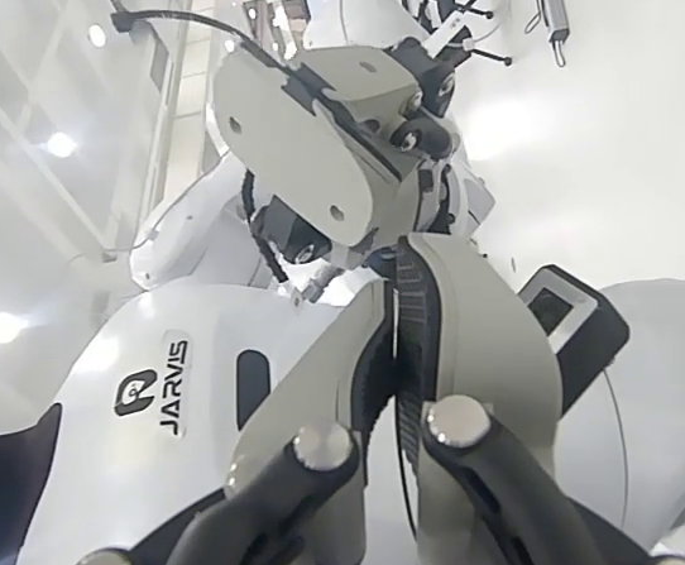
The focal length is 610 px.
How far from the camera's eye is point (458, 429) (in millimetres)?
86

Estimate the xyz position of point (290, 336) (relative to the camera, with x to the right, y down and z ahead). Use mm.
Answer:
(-35, 40, 468)

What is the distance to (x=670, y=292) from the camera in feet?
1.655

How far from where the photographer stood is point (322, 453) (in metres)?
0.086

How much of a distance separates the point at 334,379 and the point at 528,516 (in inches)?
1.55

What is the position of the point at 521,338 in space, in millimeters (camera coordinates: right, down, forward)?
(31, 9, 100)

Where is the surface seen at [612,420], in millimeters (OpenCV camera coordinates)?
(206, 102, 440)

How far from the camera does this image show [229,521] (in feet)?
0.256

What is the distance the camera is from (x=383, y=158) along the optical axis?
16.0 centimetres

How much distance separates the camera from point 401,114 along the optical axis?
177 mm

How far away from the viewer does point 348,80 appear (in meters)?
0.157

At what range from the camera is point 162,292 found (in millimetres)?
498

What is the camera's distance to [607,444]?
0.436 meters

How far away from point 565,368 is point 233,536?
16.9 centimetres

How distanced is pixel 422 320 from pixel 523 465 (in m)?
0.037
